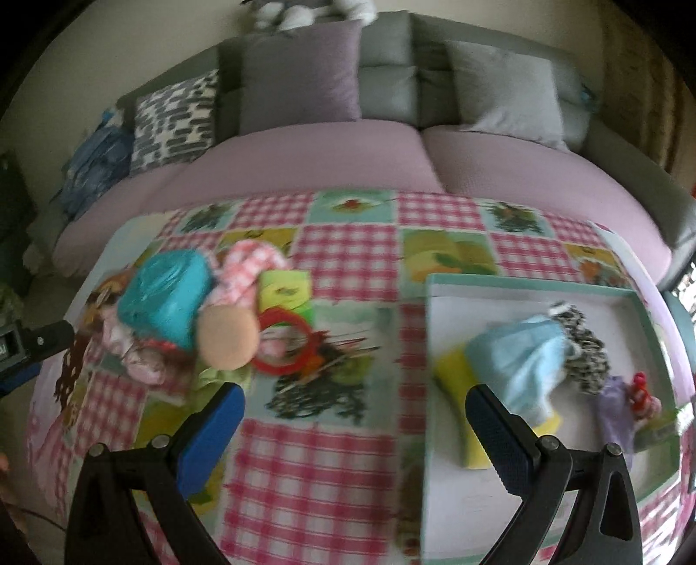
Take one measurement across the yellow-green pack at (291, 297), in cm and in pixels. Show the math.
Physical span: about 4.7 cm
Endpoints: (258, 297), (311, 297)
Span in pixels = 311 - 258 = 53 px
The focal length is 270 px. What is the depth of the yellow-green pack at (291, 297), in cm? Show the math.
Depth = focal length * physical span / span in pixels = 270 * 4.7 / 53 = 23.9 cm
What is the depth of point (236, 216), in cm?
37.4
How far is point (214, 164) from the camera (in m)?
0.582
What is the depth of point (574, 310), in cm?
19.1
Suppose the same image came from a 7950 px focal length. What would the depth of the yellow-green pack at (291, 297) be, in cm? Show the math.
Depth = focal length * physical span / span in pixels = 7950 * 4.7 / 53 = 705.0 cm
